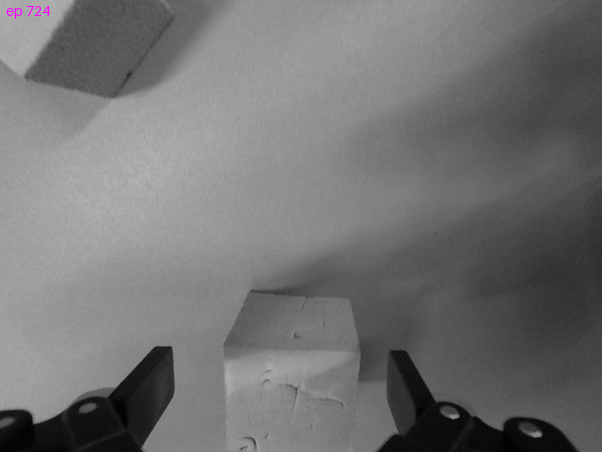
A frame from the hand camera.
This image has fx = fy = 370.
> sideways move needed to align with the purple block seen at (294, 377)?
right by 0.6 cm
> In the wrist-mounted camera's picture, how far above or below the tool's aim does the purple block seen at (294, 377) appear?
down by 0.4 cm
